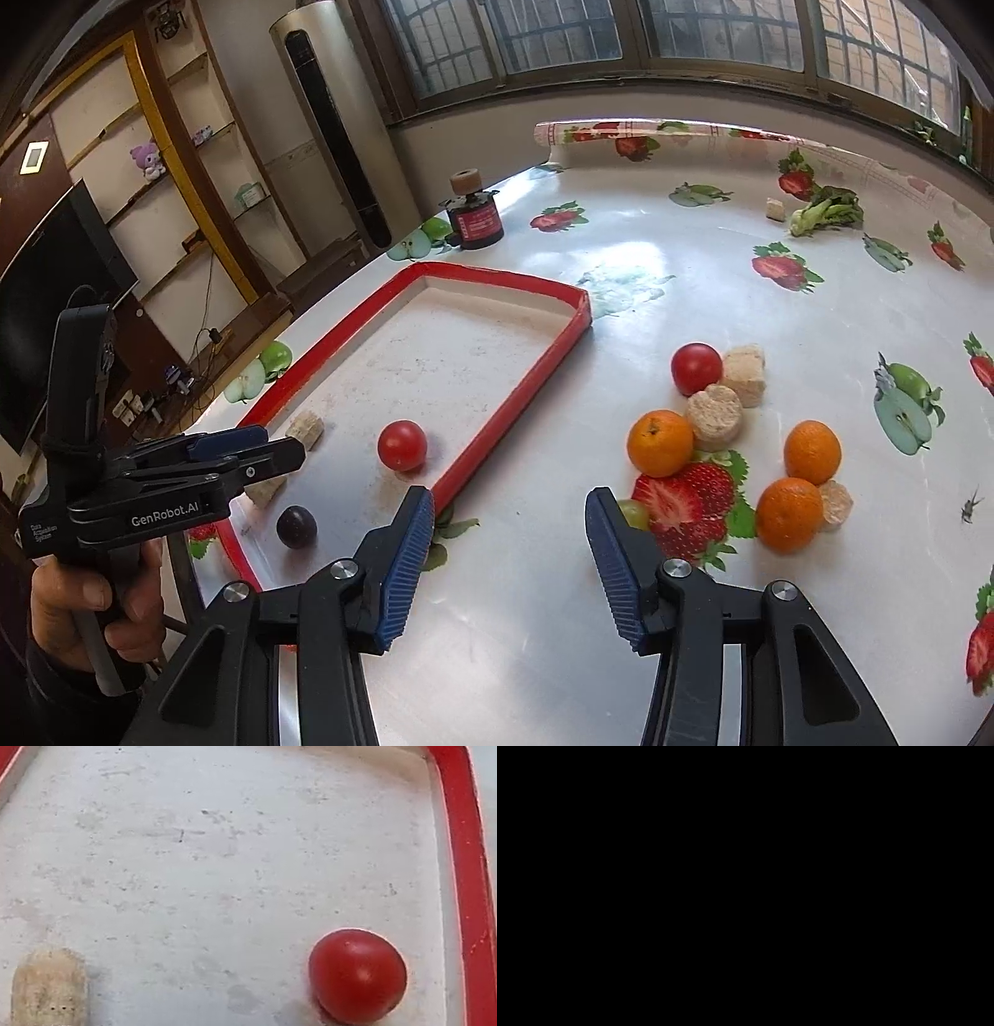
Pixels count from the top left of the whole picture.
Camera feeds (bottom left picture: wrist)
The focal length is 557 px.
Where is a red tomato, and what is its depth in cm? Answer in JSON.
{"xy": [357, 975], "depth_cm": 17.2}
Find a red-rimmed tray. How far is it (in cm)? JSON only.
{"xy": [473, 881], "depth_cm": 21.1}
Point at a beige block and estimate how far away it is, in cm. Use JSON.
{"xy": [47, 994], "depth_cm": 15.5}
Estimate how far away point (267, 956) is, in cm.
20.1
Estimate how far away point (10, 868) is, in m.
0.206
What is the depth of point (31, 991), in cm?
15.4
